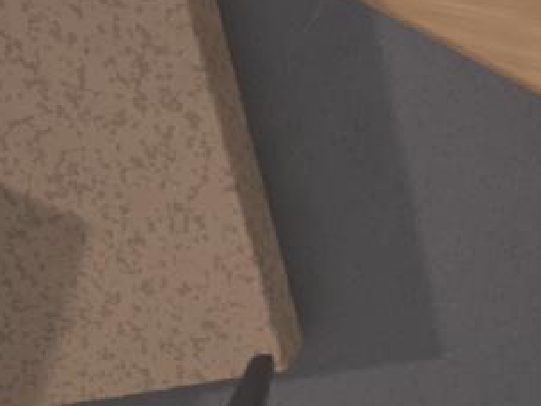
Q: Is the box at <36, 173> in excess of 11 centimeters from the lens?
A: yep
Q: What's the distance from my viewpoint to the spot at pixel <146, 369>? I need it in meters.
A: 0.184 meters
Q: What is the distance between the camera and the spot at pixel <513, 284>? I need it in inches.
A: 6.6 inches
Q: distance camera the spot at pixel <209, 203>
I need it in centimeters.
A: 16.9 centimeters
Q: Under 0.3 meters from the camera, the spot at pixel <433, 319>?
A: yep
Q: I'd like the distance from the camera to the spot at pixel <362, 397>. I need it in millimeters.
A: 188 millimeters
